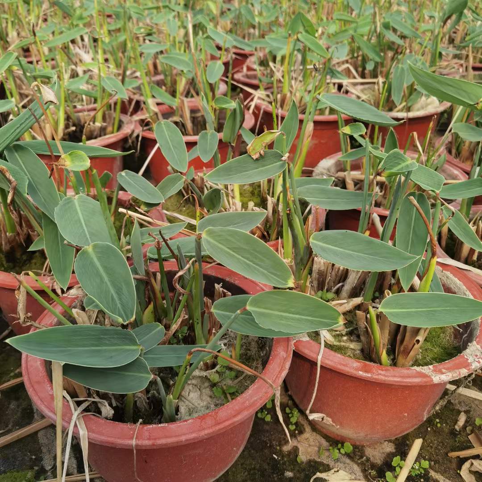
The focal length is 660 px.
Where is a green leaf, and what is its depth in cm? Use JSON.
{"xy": [80, 345], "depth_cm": 73.9}
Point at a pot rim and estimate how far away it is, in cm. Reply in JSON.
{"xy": [174, 429], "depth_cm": 78.7}
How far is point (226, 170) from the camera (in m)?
0.844
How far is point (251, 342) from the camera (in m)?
0.981
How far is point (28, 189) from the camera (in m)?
0.830
